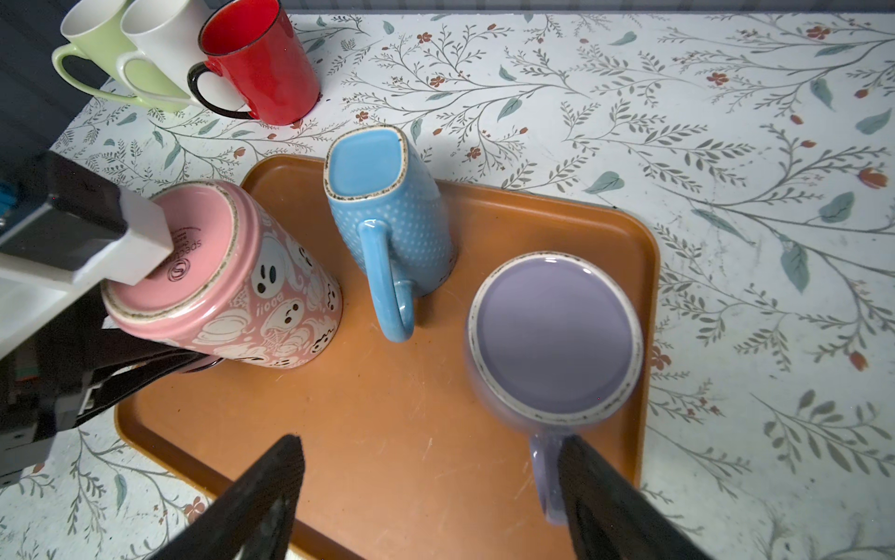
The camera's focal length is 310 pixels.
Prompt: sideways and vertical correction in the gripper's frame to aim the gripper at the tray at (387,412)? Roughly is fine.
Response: 29 mm to the left, 97 mm down

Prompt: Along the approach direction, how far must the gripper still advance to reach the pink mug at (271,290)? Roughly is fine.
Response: 93 mm

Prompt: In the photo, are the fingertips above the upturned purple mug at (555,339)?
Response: no

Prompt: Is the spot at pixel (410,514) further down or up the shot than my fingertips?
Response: down

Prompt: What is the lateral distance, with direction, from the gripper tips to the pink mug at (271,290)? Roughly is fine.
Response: 88 mm to the left

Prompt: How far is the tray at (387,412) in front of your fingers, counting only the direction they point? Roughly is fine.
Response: 97 mm

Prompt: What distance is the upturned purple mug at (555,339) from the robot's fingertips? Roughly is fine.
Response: 77 mm

